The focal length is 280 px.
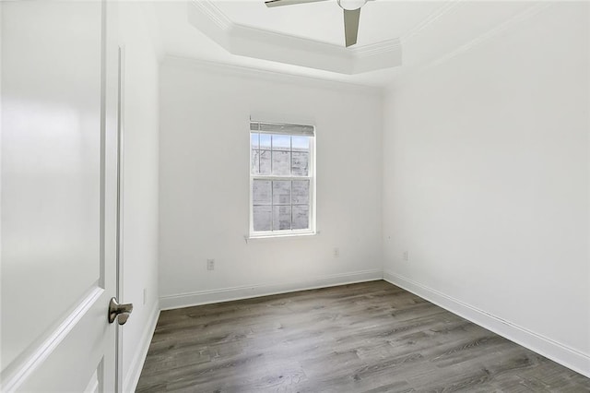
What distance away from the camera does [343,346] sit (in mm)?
2242

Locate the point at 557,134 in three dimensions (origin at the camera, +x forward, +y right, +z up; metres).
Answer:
(2.07, 1.94, 0.46)

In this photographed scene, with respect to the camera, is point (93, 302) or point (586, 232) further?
point (586, 232)

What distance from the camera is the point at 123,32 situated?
1.56m

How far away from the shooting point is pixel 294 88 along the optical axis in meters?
3.40

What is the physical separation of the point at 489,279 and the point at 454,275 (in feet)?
1.18

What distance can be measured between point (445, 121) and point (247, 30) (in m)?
2.23

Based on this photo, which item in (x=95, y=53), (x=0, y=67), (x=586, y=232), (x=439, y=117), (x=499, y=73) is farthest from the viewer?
(x=439, y=117)

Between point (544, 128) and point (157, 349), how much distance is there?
345 centimetres

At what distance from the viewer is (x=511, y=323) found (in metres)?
2.36

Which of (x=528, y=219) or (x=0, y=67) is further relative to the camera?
(x=528, y=219)

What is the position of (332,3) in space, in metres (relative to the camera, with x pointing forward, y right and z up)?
(2.33, 0.31, 1.61)

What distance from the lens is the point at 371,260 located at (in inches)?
151

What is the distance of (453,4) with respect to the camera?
2.29m

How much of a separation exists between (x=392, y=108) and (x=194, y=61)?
2.49 m

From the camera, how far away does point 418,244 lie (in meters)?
3.32

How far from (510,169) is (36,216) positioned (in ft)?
9.72

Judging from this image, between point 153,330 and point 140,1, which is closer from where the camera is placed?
point 140,1

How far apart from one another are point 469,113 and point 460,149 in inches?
13.7

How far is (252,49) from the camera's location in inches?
111

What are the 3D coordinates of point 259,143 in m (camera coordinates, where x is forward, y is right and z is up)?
(3.33, -0.42, 0.63)

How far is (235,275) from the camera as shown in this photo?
3.18m

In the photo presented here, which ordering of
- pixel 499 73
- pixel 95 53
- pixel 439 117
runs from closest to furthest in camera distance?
pixel 95 53 < pixel 499 73 < pixel 439 117
